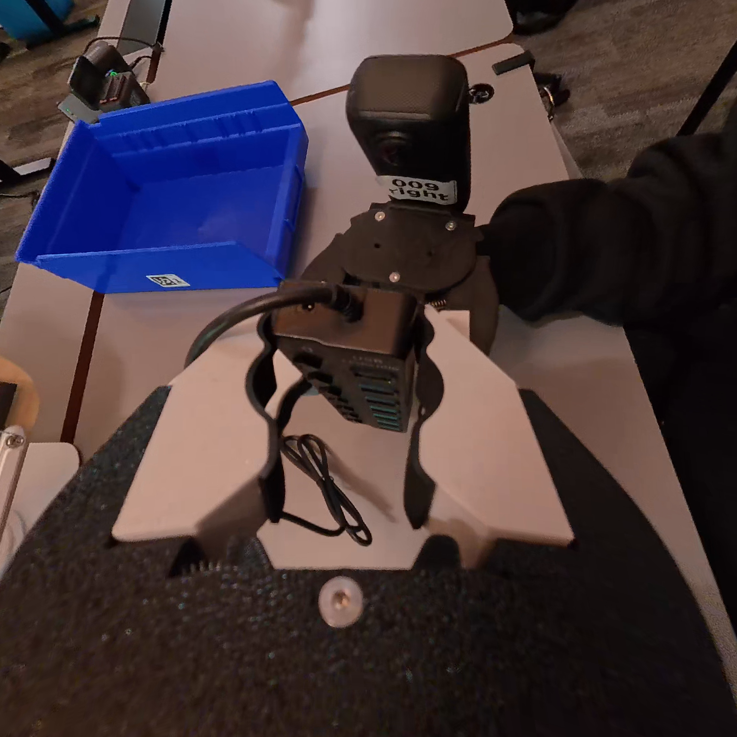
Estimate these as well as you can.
[request] For my depth test, please say which of point 230,96 and point 19,363 is the farther object.
[reply] Checking point 230,96 against point 19,363, the farther from the camera turns out to be point 19,363.
[request] Of point 158,113 and point 612,448, which has the smaller depth?
[reply] Of point 158,113 and point 612,448, the shallower in depth is point 612,448.
[request] How far away does point 369,527 sit from the point where this was shot? Use meters.
[reply] Along the camera's viewing axis, point 369,527 is 0.332 m out.
[request] From this vantage point, how far off is point 661,104? Use meters.
[reply] Point 661,104 is at a depth of 1.233 m.
